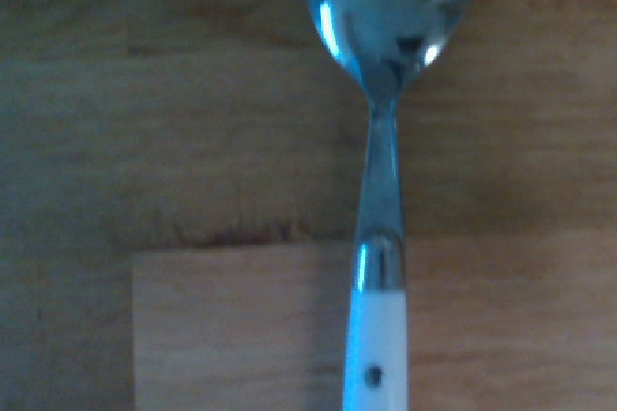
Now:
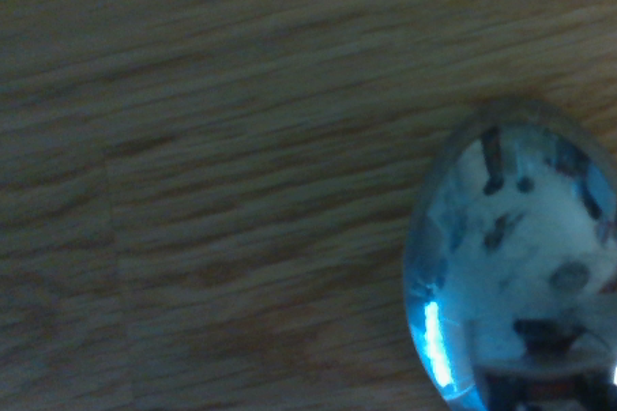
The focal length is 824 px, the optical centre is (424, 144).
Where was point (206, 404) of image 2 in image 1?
[175, 45]
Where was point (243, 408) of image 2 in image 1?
[199, 51]
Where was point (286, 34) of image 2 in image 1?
out of view
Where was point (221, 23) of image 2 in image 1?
out of view
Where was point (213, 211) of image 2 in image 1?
out of view
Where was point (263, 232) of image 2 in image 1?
out of view
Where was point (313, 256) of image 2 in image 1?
out of view
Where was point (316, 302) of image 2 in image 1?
out of view
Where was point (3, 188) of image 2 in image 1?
out of view
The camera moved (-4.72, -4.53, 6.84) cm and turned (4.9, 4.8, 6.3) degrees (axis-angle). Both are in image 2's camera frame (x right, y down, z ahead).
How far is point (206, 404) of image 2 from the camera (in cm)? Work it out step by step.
In image 1: (175, 45)
Lens distortion: small
Corrected for the turn = (175, 45) rotated by (-4.9, -4.8, -6.3) degrees = (93, 146)
Parallax in y = 146 - 404 = -258 px
Pixels from centre = 146 - 144 = 2 px
Depth = (focal length * move down - pixels from centre * move ahead) / parallax = (824 * (-4.53) - 2 * 6.84) / (-258) = (-3732.72 - 13.68) / (-258) = -3746.4 / (-258) = 14.5 cm
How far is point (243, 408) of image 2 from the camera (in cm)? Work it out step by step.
In image 1: (199, 51)
Lens distortion: small
Corrected for the turn = (199, 51) rotated by (-4.9, -4.8, -6.3) degrees = (119, 150)
Parallax in y = 150 - 408 = -258 px
Pixels from centre = 150 - 144 = 6 px
Depth = (focal length * move down - pixels from centre * move ahead) / parallax = (824 * (-4.53) - 6 * 6.84) / (-258) = (-3732.72 - 41.04) / (-258) = -3773.76 / (-258) = 14.6 cm
